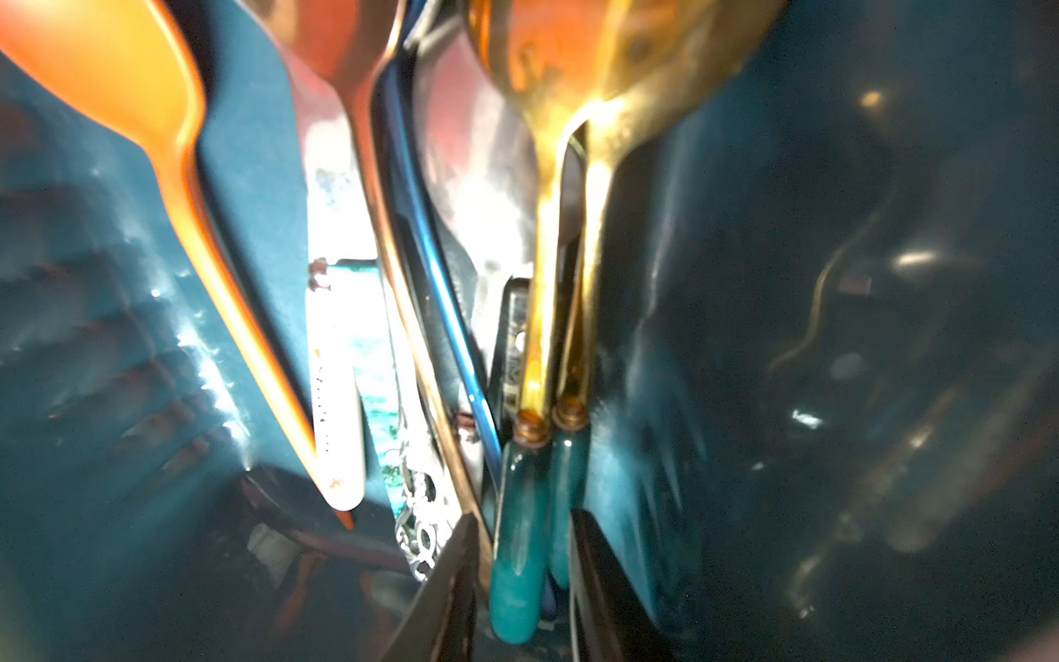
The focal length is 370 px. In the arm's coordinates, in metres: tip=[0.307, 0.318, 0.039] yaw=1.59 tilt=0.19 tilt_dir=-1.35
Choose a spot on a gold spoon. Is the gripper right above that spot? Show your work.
Gold spoon: at (516, 544)
Spot straight below the gripper: (524, 536)
Gap right in the image ≈ -0.001 m
Gap up in the image ≈ 0.000 m
Image right, in the arm's axes = (cos(yaw), sin(yaw)) = (cos(1.59), sin(1.59)) = (-0.019, 1.000)
Image up, in the arm's axes = (-sin(yaw), cos(yaw)) = (-1.000, -0.019)
Move = gap right × image right + gap up × image up = -0.001 × (-0.019, 1.000) + 0.000 × (-1.000, -0.019) = (0.000, -0.001) m
Target = tip + move = (0.307, 0.318) + (0.000, -0.001) = (0.307, 0.317) m
Distance to move = √(0.000² + (-0.001)²) = 0.001 m
Lined up (within 0.02 m)? 0.001 < 0.02, so yes
